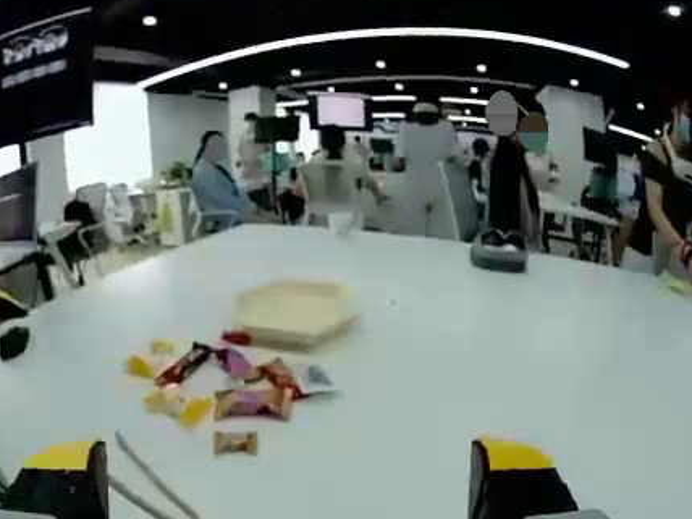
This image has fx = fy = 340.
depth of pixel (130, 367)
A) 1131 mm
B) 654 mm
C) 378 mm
C
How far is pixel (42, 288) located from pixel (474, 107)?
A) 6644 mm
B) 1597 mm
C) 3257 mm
A
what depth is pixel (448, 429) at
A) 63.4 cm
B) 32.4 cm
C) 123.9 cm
B
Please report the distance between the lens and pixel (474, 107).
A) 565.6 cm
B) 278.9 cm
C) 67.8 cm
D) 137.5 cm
A
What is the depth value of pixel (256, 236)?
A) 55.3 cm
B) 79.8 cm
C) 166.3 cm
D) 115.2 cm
D
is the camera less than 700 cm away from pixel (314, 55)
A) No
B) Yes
B
